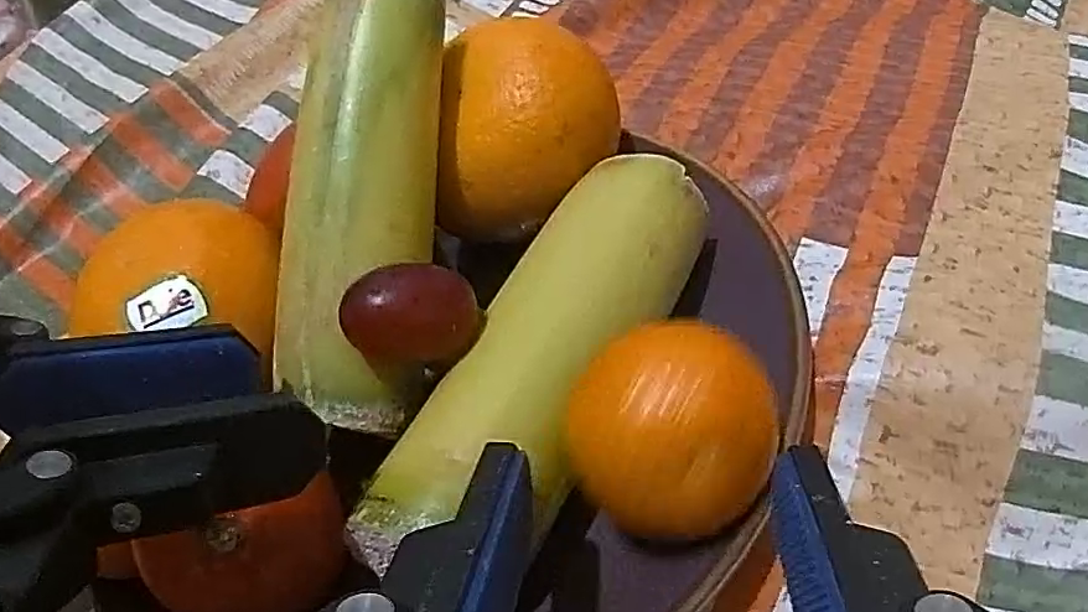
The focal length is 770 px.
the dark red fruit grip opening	1.9 centimetres
